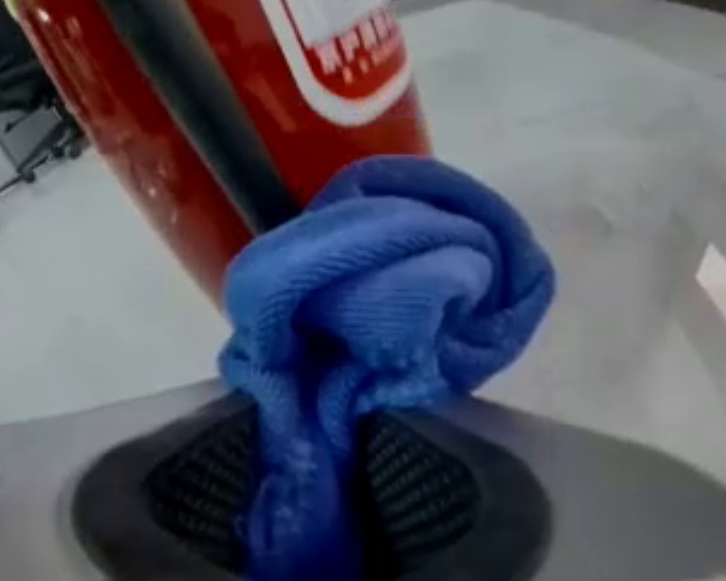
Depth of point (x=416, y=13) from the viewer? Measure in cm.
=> 86.0
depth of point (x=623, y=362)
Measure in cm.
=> 13.7
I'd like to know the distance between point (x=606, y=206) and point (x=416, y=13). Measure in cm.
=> 100.6
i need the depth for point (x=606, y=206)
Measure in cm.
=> 19.0
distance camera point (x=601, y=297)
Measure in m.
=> 0.158
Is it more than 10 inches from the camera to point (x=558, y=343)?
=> no
